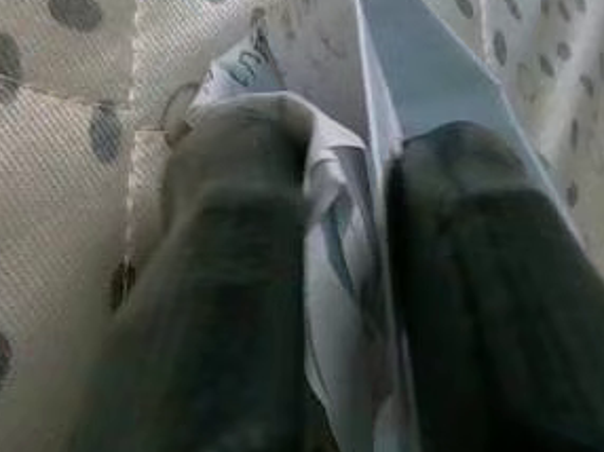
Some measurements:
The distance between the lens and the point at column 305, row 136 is 99 mm.
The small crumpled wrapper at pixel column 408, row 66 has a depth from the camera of 118 mm.
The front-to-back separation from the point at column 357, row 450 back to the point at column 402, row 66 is 30 mm.
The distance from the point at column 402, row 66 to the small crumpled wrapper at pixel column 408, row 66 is 1 mm.
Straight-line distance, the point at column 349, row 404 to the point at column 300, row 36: 56 mm.
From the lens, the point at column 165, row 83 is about 114 mm away.
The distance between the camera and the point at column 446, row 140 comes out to 93 mm.
